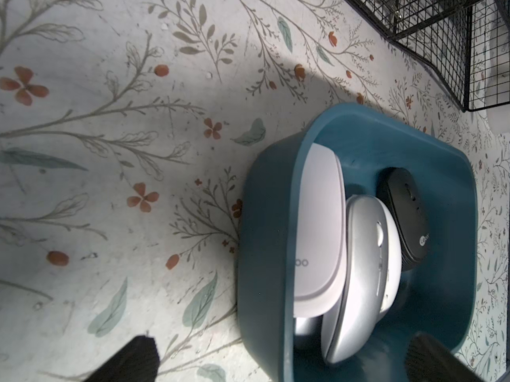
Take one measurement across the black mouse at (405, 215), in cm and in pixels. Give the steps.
Real size ≈ 9.1 cm
Edges: (388, 168), (421, 261)
Apparent size = √((421 − 388)² + (261 − 168)²) = 99 px
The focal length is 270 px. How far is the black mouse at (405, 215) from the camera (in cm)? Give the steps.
Depth = focal length × real size / apparent size = 270 × 9.1 / 99 = 24.8 cm
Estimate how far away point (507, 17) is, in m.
0.232
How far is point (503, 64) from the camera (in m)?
0.483
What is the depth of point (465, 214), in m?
0.267
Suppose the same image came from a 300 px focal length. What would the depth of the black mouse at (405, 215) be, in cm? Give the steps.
Depth = focal length × real size / apparent size = 300 × 9.1 / 99 = 27.6 cm
